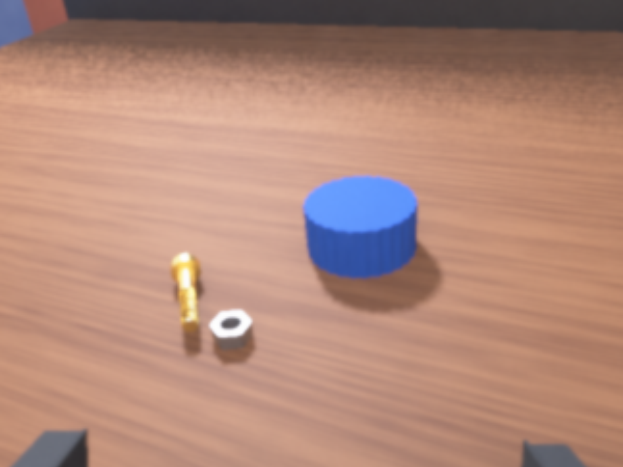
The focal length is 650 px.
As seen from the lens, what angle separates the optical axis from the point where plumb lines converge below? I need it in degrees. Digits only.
58
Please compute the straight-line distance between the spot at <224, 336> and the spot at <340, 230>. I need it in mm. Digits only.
76
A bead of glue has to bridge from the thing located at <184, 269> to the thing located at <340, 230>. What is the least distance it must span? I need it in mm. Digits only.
57
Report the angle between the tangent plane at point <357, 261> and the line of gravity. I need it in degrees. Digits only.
0
